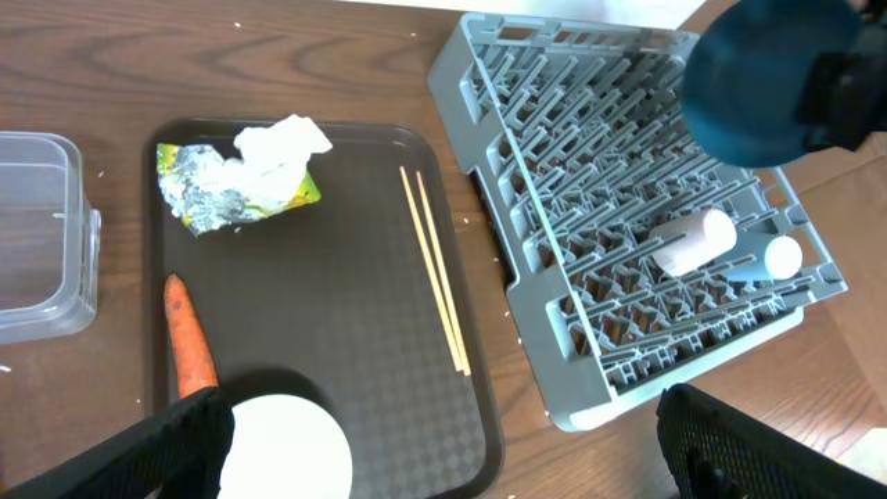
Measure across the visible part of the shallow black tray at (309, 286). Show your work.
True span ≈ 30.5 cm
Opposite edges: (147, 309), (471, 309)
Apparent span = 471 - 147 = 324 px
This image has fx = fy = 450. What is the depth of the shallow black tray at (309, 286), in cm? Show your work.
Depth = focal length · true span / apparent span = 450 · 30.5 / 324 = 42.4 cm
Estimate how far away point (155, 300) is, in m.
0.383
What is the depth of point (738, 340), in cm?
61.2
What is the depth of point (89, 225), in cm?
35.0
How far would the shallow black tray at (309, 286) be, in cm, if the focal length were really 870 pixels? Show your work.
Depth = focal length · true span / apparent span = 870 · 30.5 / 324 = 81.9 cm
